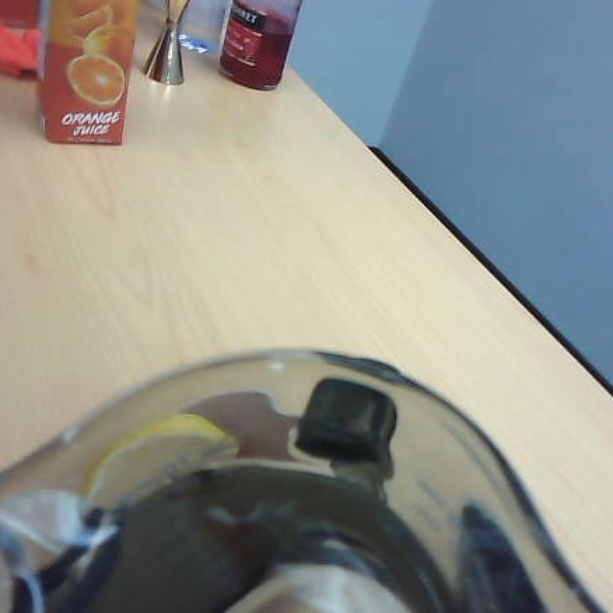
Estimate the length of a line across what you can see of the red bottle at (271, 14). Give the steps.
Real size: about 8.3 cm
Endpoints: (232, 6), (295, 19)
Size in pixels = sqrt((295 - 232)^2 + (19 - 6)^2) = 64 px
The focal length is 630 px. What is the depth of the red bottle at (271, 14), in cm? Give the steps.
Depth = focal length * real size / size in pixels = 630 * 8.3 / 64 = 81.7 cm
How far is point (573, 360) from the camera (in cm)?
62.6
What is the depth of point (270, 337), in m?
0.508
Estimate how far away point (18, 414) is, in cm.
38.3
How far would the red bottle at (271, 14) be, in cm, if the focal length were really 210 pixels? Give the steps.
Depth = focal length * real size / size in pixels = 210 * 8.3 / 64 = 27.2 cm
